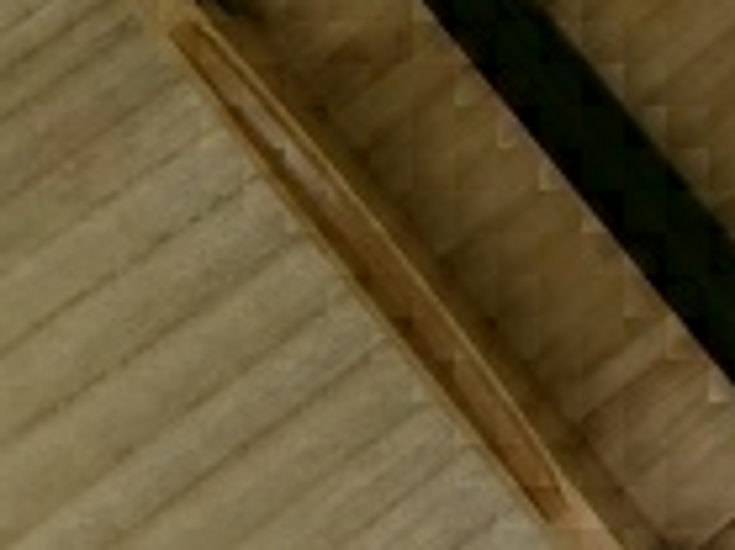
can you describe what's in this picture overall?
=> it's a blurry close-up of wood-coloured surfaces. a pale, lined area fills the left, a narrow brown strip with a raised edge runs diagonally through the middle, and a black band crosses the upper right.
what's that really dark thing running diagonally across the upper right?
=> a black band, maybe a bar or a gap
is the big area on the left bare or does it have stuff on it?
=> it's bare, with nothing sitting on it.
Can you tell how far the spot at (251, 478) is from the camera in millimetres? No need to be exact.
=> Approx. 444 mm
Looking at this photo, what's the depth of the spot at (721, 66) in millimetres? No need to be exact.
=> Approx. 428 mm
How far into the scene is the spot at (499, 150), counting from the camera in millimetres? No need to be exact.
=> Approx. 443 mm
